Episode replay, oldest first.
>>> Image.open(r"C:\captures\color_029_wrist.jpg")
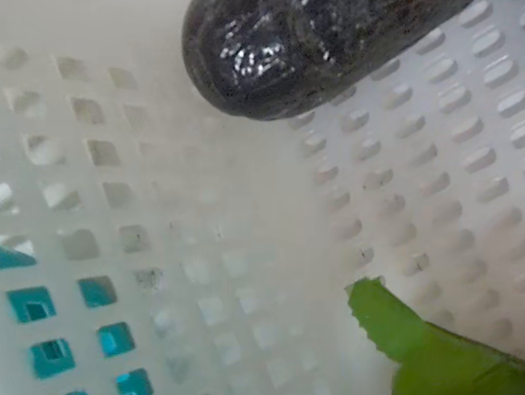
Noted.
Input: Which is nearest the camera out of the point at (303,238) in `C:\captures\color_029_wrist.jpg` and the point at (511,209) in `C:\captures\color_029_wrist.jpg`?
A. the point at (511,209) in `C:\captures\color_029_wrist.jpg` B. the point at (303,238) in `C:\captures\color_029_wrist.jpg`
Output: A.
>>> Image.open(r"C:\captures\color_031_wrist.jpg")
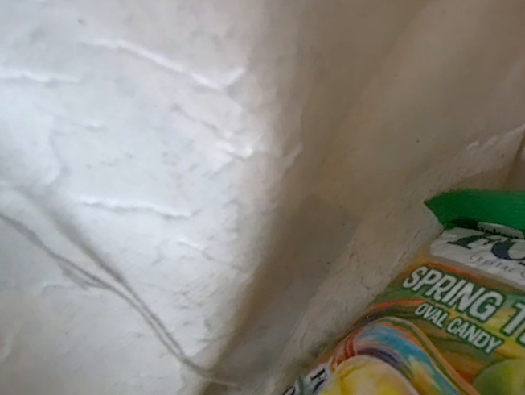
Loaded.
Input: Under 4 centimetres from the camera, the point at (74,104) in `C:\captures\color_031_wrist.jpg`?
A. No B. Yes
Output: A.
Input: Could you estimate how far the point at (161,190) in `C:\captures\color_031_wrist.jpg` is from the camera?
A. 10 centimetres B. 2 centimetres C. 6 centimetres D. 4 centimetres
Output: A.
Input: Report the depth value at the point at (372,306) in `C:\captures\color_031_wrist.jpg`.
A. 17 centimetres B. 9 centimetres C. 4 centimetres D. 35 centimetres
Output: A.
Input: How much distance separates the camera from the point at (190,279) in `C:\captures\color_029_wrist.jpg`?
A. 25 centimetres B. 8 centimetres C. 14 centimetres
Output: C.
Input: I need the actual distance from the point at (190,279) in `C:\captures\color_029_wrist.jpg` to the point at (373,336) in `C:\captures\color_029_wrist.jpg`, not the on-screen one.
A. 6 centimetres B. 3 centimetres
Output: A.
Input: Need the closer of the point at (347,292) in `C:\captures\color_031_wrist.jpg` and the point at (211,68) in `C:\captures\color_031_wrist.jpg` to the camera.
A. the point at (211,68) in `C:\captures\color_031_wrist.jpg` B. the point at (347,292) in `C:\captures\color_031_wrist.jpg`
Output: A.
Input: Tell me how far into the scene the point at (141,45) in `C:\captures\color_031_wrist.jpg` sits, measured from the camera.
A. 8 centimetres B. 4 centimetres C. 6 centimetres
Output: A.
